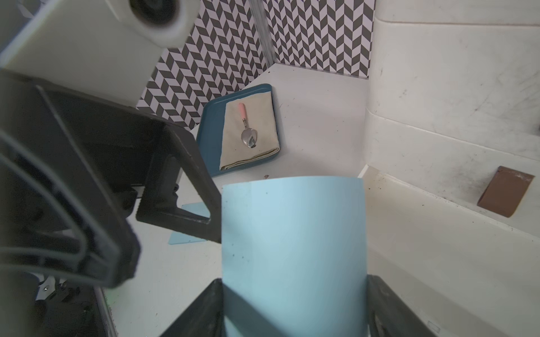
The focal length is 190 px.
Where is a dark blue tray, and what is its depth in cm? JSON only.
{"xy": [212, 120], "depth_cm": 55.2}
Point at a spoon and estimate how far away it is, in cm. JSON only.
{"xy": [250, 132], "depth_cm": 45.9}
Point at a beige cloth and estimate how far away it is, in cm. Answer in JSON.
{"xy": [237, 155], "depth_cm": 42.7}
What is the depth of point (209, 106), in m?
0.601
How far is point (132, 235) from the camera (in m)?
0.064
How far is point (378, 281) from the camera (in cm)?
8.2
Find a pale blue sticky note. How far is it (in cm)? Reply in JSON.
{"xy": [295, 247], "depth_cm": 7.6}
